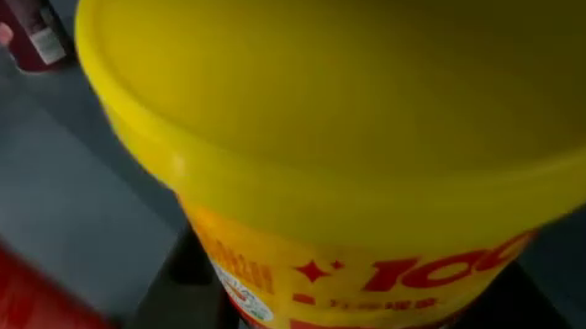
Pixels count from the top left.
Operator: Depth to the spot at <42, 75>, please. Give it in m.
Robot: The depth is 0.453m.
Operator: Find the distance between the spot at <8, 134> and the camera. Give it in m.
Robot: 0.397m from the camera.
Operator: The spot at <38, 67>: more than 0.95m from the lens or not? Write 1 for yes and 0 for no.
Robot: 0
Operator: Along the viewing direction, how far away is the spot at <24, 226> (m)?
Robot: Roughly 0.330m from the viewpoint.
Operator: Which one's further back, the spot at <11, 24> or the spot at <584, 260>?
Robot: the spot at <11, 24>
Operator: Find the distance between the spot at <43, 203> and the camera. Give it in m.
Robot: Roughly 0.344m.
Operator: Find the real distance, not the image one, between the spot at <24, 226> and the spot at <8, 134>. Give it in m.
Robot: ~0.119m
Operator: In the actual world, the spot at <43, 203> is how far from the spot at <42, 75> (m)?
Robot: Looks like 0.183m.
